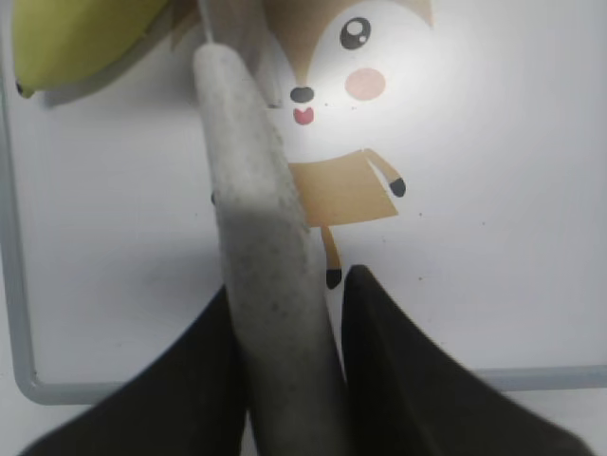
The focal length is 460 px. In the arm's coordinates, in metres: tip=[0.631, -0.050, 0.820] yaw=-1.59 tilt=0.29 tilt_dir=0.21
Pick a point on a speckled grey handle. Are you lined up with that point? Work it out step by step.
Speckled grey handle: pixel (261, 256)
Going straight down, the gripper lands at: (300, 308)
Gap right in the picture ≈ -0.005 m
Gap up in the picture ≈ 0.021 m
Picture right, in the arm's axes = (cos(yaw), sin(yaw)) = (cos(-1.59), sin(-1.59)) = (-0.019, -1.000)
Picture up, in the arm's axes = (-sin(yaw), cos(yaw)) = (1.000, -0.019)
Move = gap right × picture right + gap up × picture up = -0.005 × (-0.019, -1.000) + 0.021 × (1.000, -0.019) = (0.021, 0.005) m
Target = tip + move = (0.631, -0.050) + (0.021, 0.005) = (0.652, -0.045) m
Length of the move = √(0.021² + 0.005²) = 0.022 m
Lined up (within 0.02 m)? 0.022 ≥ 0.02, so no
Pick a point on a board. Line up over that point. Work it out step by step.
Board: pixel (531, 237)
Going straight down, the gripper lands at: (300, 308)
Gap right in the picture ≈ 0.077 m
Gap up in the picture ≈ 0.010 m
Picture right, in the arm's axes = (cos(yaw), sin(yaw)) = (cos(-1.59), sin(-1.59)) = (-0.019, -1.000)
Picture up, in the arm's axes = (-sin(yaw), cos(yaw)) = (1.000, -0.019)
Move = gap right × picture right + gap up × picture up = 0.077 × (-0.019, -1.000) + 0.010 × (1.000, -0.019) = (0.009, -0.077) m
Target = tip + move = (0.631, -0.050) + (0.009, -0.077) = (0.640, -0.127) m
Length of the move = √(0.009² + (-0.077)²) = 0.078 m
Lined up to begin with (within 0.02 m)? 0.078 ≥ 0.02, so no
